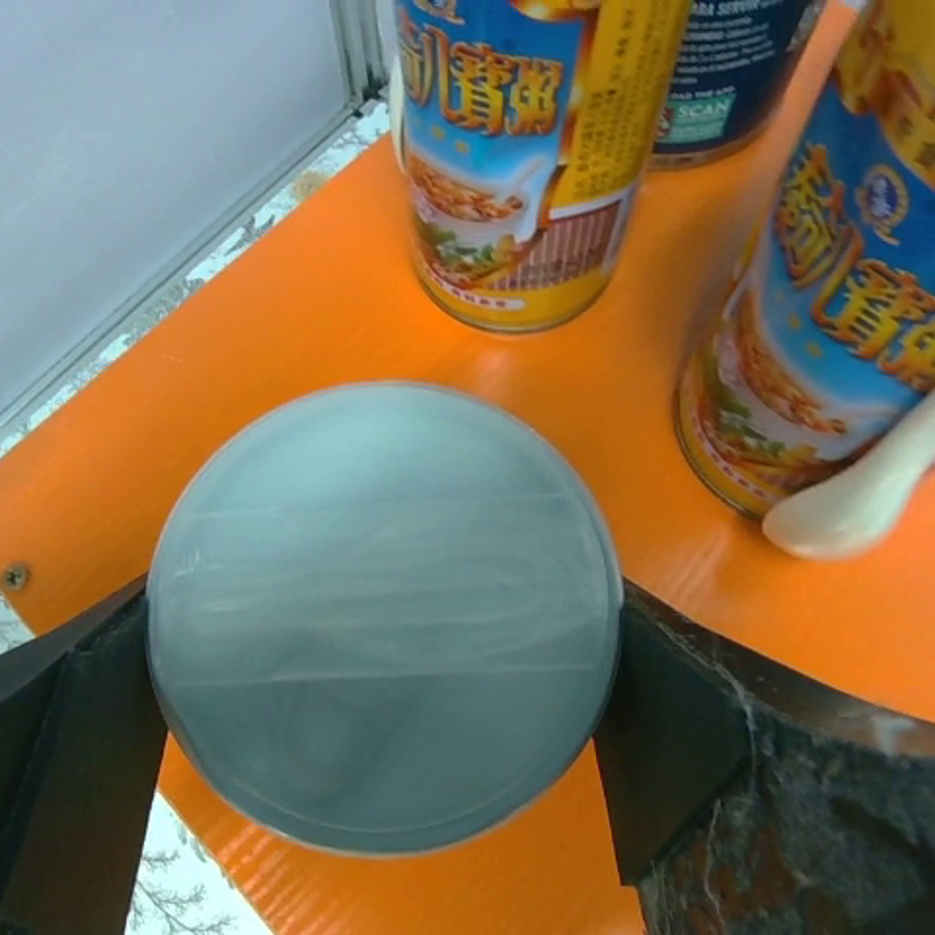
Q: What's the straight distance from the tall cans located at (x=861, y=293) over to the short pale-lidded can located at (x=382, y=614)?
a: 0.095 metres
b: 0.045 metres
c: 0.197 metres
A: a
